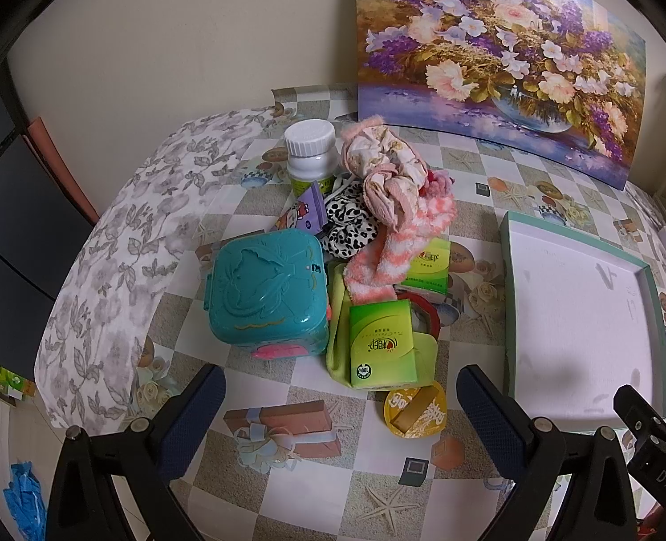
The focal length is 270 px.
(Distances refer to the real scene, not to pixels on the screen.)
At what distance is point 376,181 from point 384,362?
0.434ft

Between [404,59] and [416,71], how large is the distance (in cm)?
2.9

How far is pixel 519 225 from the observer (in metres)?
0.266

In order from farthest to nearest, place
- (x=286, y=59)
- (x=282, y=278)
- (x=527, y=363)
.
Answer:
(x=286, y=59)
(x=527, y=363)
(x=282, y=278)

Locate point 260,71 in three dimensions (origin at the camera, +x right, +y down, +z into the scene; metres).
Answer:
(-0.161, -0.441, 0.470)

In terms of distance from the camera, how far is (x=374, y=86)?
0.379 meters

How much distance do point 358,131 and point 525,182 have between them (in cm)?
29.6

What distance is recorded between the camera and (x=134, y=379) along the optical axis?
9.00 inches

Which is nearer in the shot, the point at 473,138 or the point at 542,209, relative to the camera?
the point at 542,209

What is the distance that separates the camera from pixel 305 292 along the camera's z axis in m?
0.169

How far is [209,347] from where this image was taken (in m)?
0.244

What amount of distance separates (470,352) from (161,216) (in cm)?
45.3

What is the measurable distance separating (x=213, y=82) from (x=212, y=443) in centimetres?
70.5

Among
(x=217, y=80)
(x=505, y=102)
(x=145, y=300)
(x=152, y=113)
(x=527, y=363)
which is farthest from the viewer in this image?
(x=152, y=113)

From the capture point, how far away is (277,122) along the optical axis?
473 mm

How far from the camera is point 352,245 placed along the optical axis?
0.731 ft

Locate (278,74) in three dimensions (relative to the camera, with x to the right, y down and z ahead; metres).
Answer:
(-0.119, -0.427, 0.474)

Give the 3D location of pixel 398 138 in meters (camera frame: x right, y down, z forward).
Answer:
(0.055, -0.113, 0.208)

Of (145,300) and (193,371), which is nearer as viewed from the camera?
(193,371)

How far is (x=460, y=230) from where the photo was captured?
288 mm

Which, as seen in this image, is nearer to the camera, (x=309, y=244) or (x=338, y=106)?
(x=309, y=244)

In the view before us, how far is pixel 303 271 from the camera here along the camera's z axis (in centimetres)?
17.6

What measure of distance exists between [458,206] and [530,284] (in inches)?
5.08
